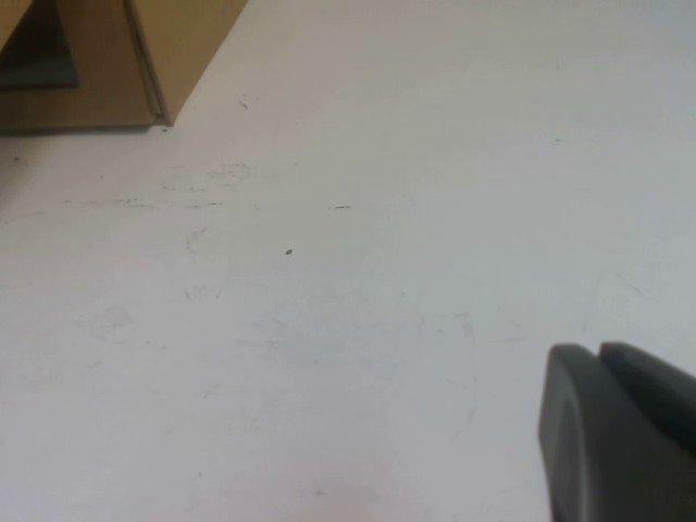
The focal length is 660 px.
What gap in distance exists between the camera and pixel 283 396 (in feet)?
0.788

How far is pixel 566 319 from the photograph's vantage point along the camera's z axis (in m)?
0.259

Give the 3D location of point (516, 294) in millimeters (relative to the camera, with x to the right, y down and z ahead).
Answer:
(73, 11, 272)

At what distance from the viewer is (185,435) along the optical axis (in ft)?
0.754

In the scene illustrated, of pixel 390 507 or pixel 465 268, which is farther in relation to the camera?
pixel 465 268

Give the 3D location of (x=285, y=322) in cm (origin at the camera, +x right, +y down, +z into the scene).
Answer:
(-2.2, 2.2, 26.7)

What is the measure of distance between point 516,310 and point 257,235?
0.124 m

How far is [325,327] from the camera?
0.866 feet

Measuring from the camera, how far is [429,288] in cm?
27.7

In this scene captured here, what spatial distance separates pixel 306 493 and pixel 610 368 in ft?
0.436

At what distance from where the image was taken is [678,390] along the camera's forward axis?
0.095m

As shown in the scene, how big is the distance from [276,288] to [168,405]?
2.71 inches

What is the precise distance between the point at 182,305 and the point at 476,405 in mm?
128

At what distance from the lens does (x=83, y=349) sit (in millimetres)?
264

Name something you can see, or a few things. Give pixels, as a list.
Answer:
- shoe box (175,44)

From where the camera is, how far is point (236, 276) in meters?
0.290
